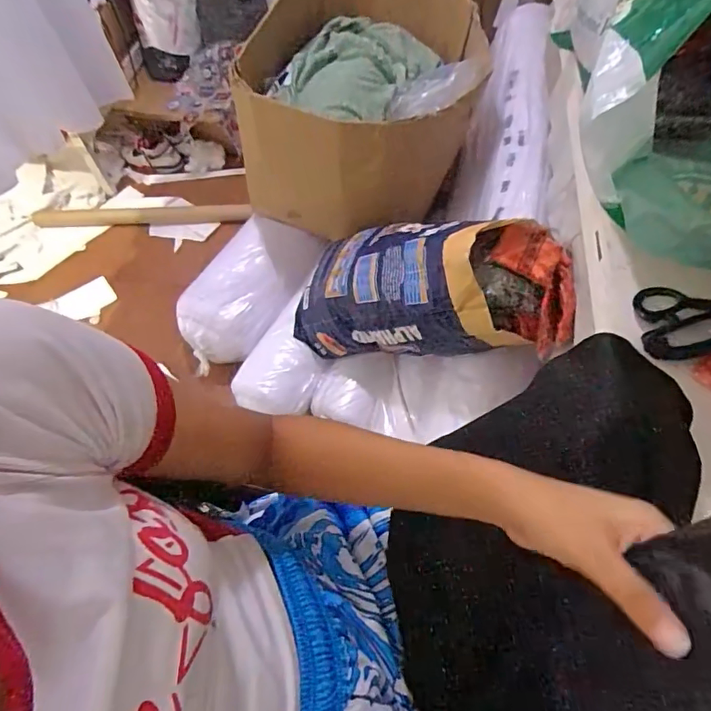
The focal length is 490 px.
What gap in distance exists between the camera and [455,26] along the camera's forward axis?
143.8 centimetres

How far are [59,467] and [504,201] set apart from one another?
1238mm

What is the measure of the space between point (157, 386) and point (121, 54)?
7.254 ft

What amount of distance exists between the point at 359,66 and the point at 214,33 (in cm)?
83.9

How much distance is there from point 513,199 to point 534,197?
50 millimetres

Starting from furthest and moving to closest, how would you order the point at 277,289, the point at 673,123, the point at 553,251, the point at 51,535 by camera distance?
1. the point at 277,289
2. the point at 553,251
3. the point at 673,123
4. the point at 51,535

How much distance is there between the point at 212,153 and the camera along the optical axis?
194.3cm

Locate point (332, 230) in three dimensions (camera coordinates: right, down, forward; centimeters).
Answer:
(-7.0, -38.3, 151.3)

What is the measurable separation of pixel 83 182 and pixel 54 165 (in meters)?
0.179

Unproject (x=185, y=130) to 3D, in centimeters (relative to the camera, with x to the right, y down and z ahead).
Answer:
(-64.7, -85.7, 187.1)

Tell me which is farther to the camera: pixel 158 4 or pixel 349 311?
pixel 158 4

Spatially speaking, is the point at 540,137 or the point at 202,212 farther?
the point at 202,212

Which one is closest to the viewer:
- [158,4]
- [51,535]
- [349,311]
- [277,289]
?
[51,535]

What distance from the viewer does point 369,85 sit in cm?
122.5

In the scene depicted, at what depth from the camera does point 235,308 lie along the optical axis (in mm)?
1442

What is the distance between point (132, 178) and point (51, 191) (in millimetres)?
314

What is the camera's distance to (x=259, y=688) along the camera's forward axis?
30.8 cm

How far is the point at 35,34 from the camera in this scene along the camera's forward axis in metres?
1.405

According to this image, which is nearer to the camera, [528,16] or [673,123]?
[673,123]

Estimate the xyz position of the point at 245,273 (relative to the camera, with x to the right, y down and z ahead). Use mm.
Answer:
(-328, -245, 1473)

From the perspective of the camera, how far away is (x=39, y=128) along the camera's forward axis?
1.527 metres

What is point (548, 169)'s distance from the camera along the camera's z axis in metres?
1.204

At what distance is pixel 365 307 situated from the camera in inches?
43.53
